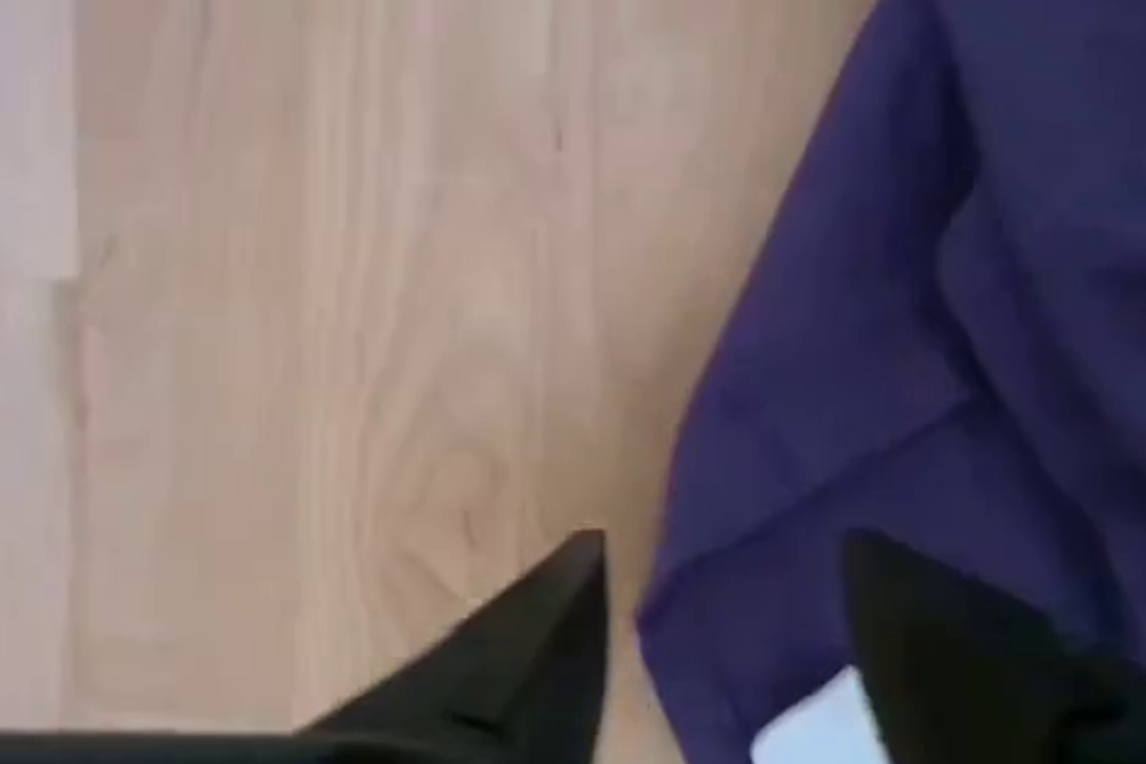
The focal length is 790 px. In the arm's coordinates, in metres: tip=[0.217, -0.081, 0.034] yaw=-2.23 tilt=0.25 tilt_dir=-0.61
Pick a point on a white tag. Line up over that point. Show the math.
White tag: at (830, 760)
Going straight down, the gripper lands at: (707, 524)
Gap right in the picture ≈ 0.025 m
Gap up in the picture ≈ -0.048 m
Picture right, in the arm's axes = (cos(yaw), sin(yaw)) = (cos(-2.23), sin(-2.23)) = (-0.612, -0.790)
Picture up, in the arm's axes = (-sin(yaw), cos(yaw)) = (0.790, -0.612)
Move = gap right * picture right + gap up * picture up = 0.025 * (-0.612, -0.790) + (-0.048) * (0.790, -0.612) = (-0.053, 0.010) m
Target = tip + move = (0.217, -0.081) + (-0.053, 0.010) = (0.164, -0.071) m
Length of the move = sqrt((-0.053)^2 + 0.010^2) = 0.054 m
Lined up to begin with (within 0.02 m)? 0.054 >= 0.02, so no
